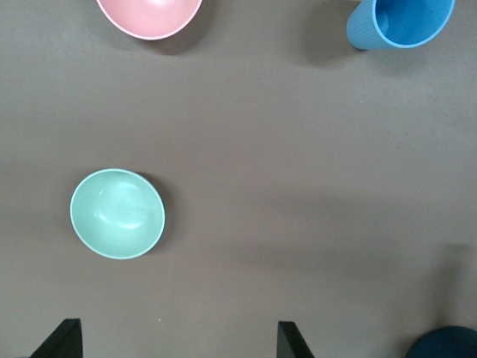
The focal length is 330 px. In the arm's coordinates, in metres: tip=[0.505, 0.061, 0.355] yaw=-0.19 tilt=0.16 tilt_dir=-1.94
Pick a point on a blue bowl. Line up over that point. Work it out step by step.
Blue bowl: pixel (117, 209)
Spot straight below the gripper: (201, 182)
Offset right in the image: about -0.131 m
Offset up in the image: about -0.040 m
Image right, in the arm's axes = (cos(yaw), sin(yaw)) = (cos(-0.19), sin(-0.19)) = (0.982, -0.189)
Image up, in the arm's axes = (-sin(yaw), cos(yaw)) = (0.189, 0.982)
Move = offset right * image right + offset up * image up = -0.131 * (0.982, -0.189) + (-0.040) * (0.189, 0.982) = (-0.136, -0.015) m
Goal = tip + move = (0.505, 0.061) + (-0.136, -0.015) = (0.369, 0.046) m
Distance to move = sqrt((-0.136)^2 + (-0.015)^2) = 0.137 m
Lined up before moving (within 0.02 m)? 0.137 >= 0.02, so no
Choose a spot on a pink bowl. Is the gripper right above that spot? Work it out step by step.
Pink bowl: pixel (146, 19)
Spot straight below the gripper: (201, 182)
Offset right in the image: about -0.068 m
Offset up in the image: about 0.221 m
Image right, in the arm's axes = (cos(yaw), sin(yaw)) = (cos(-0.19), sin(-0.19)) = (0.982, -0.189)
Image up, in the arm's axes = (-sin(yaw), cos(yaw)) = (0.189, 0.982)
Move = offset right * image right + offset up * image up = -0.068 * (0.982, -0.189) + 0.221 * (0.189, 0.982) = (-0.025, 0.230) m
Goal = tip + move = (0.505, 0.061) + (-0.025, 0.230) = (0.480, 0.291) m
Distance to move = sqrt((-0.025)^2 + 0.230^2) = 0.231 m
Lined up (within 0.02 m)? 0.231 >= 0.02, so no
